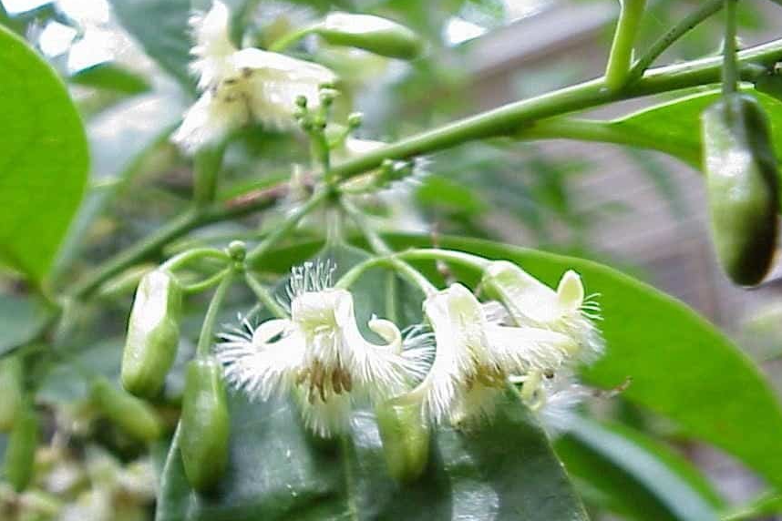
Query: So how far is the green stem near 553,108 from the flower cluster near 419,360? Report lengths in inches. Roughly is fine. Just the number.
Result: 1
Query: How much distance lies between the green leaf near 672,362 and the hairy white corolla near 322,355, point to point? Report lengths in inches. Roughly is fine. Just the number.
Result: 2
